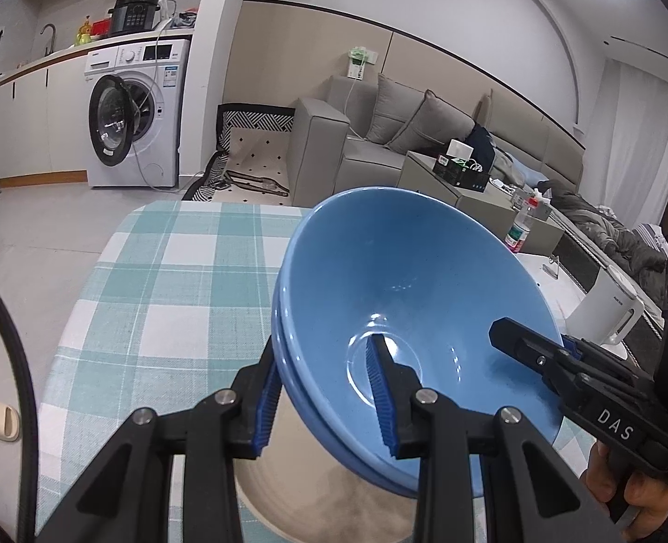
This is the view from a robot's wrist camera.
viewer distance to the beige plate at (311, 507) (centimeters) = 16.1
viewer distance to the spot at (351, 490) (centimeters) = 17.8
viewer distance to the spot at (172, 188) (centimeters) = 138.7
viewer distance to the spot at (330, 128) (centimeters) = 114.4
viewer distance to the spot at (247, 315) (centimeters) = 31.8
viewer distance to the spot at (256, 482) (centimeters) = 16.6
